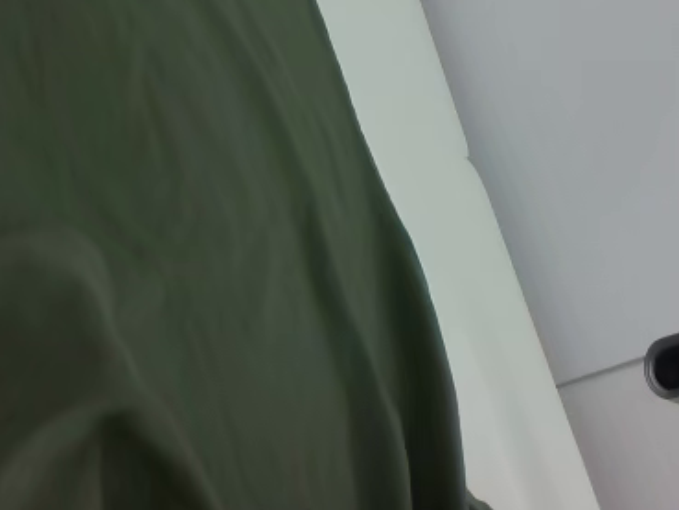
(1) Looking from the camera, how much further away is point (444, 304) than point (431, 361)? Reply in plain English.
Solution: Roughly 14.9 cm farther from the camera.
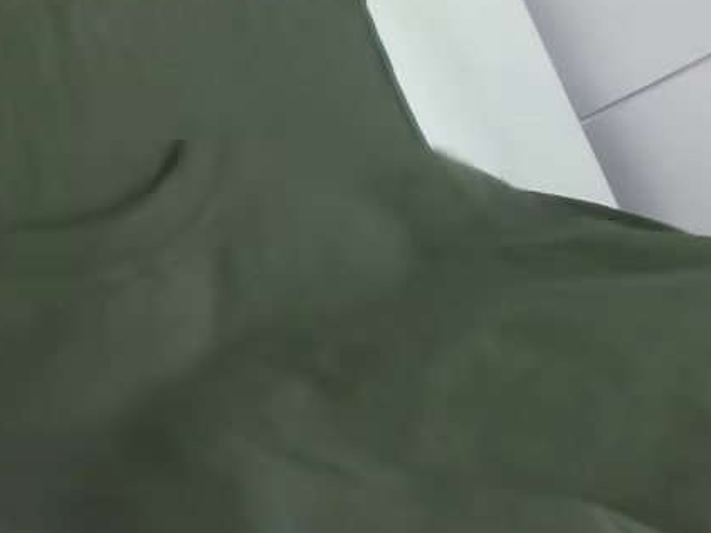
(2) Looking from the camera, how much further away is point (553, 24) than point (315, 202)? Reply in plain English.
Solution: Roughly 40.5 cm farther from the camera.
